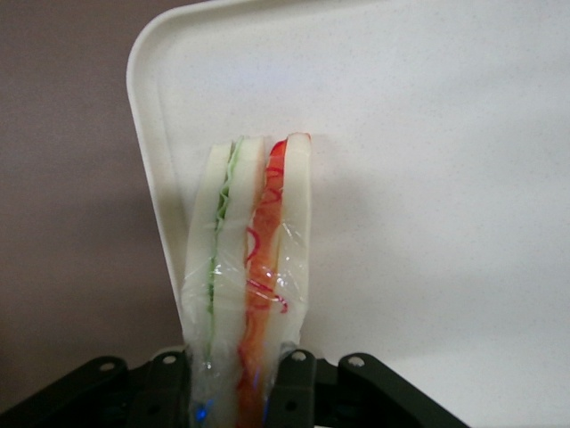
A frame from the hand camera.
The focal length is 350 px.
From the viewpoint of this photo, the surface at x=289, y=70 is 17.8 cm away.
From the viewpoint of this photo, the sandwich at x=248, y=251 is 13.6 cm away.
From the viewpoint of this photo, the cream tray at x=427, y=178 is 18.2 cm away.
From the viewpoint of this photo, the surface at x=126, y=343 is 23.1 cm away.
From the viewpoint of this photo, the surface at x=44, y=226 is 21.8 cm away.
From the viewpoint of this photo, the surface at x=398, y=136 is 17.9 cm away.
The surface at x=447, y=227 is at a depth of 18.6 cm.
